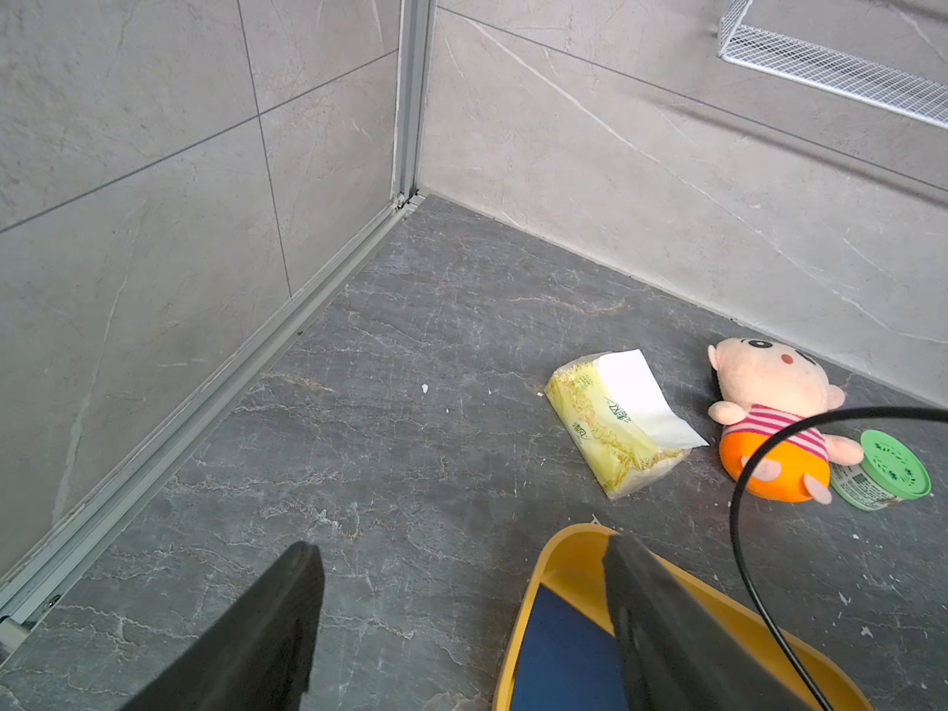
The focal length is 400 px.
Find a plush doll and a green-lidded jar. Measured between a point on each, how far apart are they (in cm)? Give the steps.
Plush doll: pixel (769, 378), depth ≈ 41.8 cm
Green-lidded jar: pixel (888, 480), depth ≈ 40.0 cm
Gap across the image ≈ 14.1 cm
Depth gap = 41.8 - 40.0 = 1.8 cm
Distance = √(gap across the image² + depth gap²) = √(14.1² + 1.8²) = 14.2 cm
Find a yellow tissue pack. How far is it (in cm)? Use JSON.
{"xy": [631, 438], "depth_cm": 37.6}
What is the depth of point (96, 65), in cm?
24.8
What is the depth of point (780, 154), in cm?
48.4
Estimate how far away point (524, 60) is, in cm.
52.5
